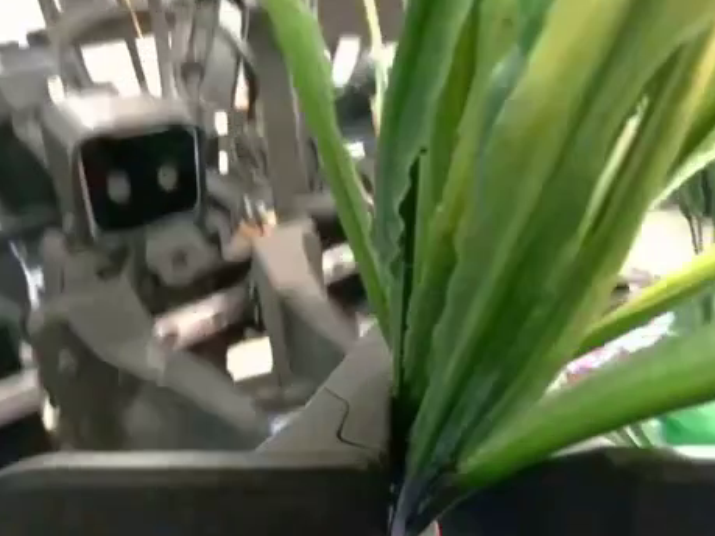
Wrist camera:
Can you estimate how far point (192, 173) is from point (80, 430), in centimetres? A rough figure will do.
10cm
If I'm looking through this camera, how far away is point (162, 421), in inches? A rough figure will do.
6in
